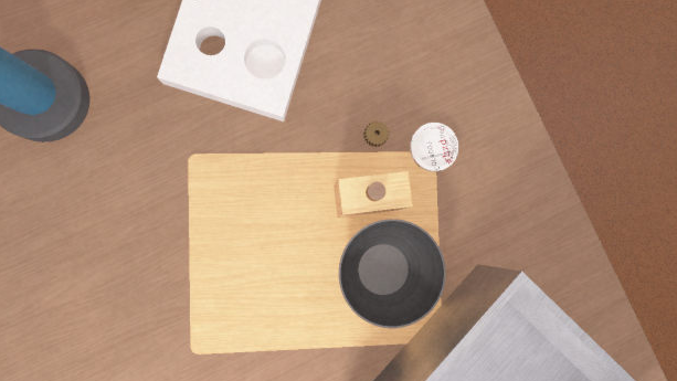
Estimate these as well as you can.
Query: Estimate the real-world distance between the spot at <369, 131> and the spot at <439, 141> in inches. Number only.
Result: 3
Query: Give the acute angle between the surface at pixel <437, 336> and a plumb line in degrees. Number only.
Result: 0
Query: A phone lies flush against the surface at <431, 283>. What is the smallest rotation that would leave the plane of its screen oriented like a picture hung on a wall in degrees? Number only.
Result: 22
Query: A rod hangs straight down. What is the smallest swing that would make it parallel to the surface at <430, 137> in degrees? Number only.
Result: 90
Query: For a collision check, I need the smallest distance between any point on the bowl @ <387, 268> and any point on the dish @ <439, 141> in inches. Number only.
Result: 3
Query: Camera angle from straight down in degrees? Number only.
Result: 8
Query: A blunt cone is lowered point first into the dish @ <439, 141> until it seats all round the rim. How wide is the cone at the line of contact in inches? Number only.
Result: 2
